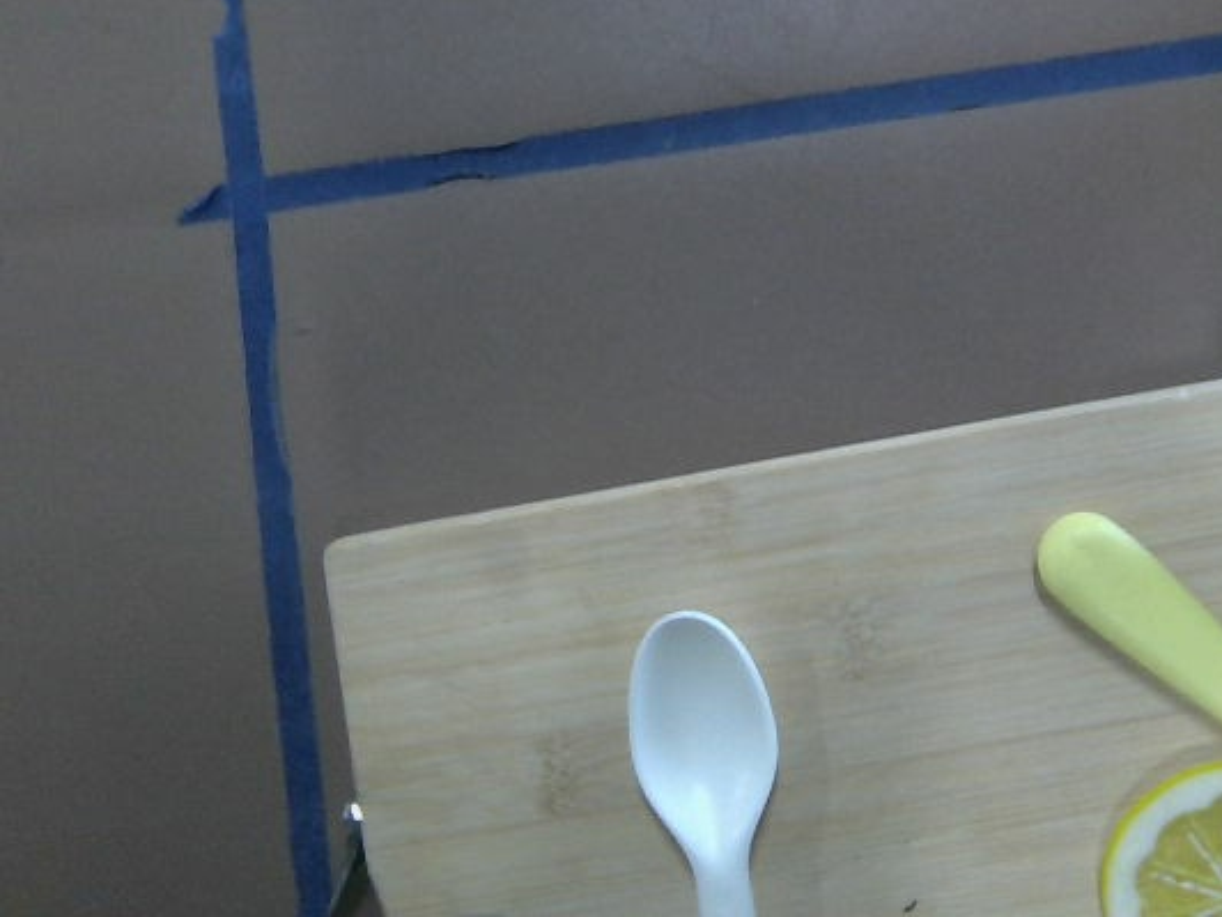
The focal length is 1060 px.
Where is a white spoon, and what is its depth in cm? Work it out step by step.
Pixel: (701, 722)
Edge pixels: (635, 764), (775, 764)
Span in the image = 775 - 635 = 140 px
True span ≈ 3.2 cm
Distance from the camera = focal length · true span / span in the image = 1060 · 3.2 / 140 = 24.2 cm
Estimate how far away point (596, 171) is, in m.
0.277
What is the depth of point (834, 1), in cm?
27.8
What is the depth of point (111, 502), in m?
0.276
